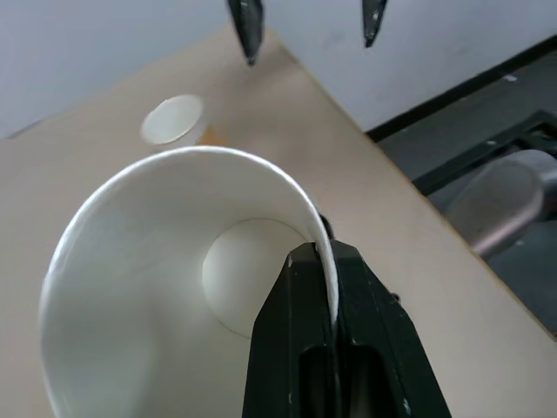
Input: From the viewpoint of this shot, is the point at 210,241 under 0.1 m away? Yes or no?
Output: no
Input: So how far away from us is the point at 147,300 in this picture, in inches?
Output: 4.4 in
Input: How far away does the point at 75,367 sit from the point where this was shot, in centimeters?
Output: 7.9 cm
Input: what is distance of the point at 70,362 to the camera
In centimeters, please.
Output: 7.8 cm
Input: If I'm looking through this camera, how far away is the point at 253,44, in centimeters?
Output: 16.0 cm
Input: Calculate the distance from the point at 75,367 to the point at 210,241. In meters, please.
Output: 0.067 m
